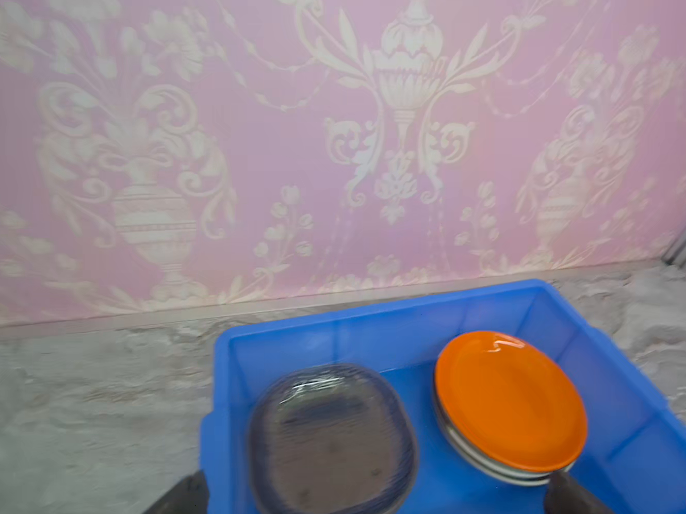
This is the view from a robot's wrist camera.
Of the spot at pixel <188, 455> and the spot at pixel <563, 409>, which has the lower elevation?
It's the spot at pixel <188, 455>.
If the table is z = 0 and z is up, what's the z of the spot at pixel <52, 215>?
It's 12.2 cm up.
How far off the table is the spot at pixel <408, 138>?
It's 20.0 cm up.
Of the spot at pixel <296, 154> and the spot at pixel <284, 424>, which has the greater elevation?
The spot at pixel <296, 154> is higher.
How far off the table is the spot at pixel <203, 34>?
It's 28.2 cm up.
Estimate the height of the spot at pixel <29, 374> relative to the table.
Its height is 0.0 cm.
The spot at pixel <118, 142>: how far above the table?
Its height is 19.3 cm.
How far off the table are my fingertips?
The tips are 23.6 cm up.
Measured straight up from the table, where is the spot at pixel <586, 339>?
Its height is 8.9 cm.
